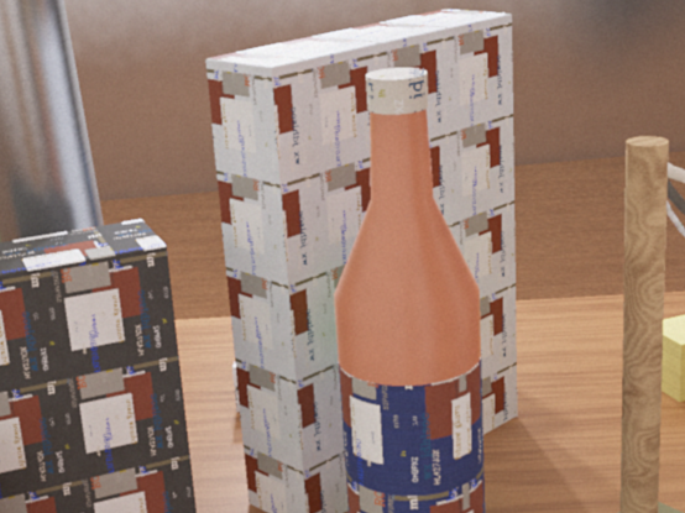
foreground pick, the bottle seen at column 409, row 356 vs the box seen at column 318, row 210 ... The bottle.
depth to the spot at column 471, row 240 ... 83.7 cm.
distance from the bottle seen at column 409, row 356 to the box seen at column 318, row 210 ... 14.4 cm.
depth of the spot at column 500, row 263 ... 86.5 cm.
sensor-to-spot at column 466, row 258 distance ... 83.7 cm.
